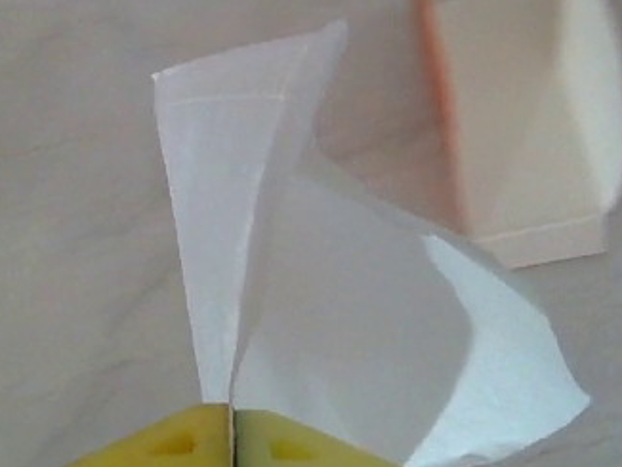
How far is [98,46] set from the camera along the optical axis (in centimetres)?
36.8

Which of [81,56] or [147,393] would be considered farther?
[81,56]

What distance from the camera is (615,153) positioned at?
292 mm

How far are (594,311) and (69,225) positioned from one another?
0.760 feet

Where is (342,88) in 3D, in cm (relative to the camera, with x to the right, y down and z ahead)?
(1.4, -6.7, 34.7)

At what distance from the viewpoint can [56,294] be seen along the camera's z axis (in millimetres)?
343

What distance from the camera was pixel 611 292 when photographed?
316 millimetres

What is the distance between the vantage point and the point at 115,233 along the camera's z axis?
34.6 centimetres

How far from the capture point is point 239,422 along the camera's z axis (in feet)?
0.285

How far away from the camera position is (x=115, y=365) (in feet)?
1.092

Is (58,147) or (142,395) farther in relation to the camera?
(58,147)

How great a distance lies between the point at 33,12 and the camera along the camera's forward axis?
37.7 cm

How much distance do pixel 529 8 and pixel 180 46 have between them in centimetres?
16.4

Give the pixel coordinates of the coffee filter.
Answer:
(331,300)

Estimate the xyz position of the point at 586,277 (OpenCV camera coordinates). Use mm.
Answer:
(110, 17, 318)

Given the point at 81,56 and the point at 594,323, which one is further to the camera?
the point at 81,56

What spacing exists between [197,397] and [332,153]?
0.123m

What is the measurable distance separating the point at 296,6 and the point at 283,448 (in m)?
0.307
